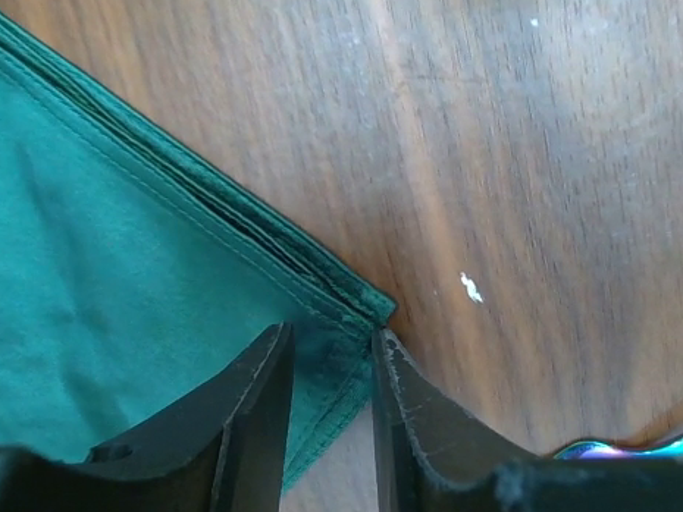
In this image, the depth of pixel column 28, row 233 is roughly 0.168 m.
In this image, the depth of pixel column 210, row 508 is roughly 0.069 m.
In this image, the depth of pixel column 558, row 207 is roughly 0.141 m.
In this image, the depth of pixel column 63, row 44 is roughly 0.157 m.
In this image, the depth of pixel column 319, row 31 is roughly 0.144 m.
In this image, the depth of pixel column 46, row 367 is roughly 0.175 m.
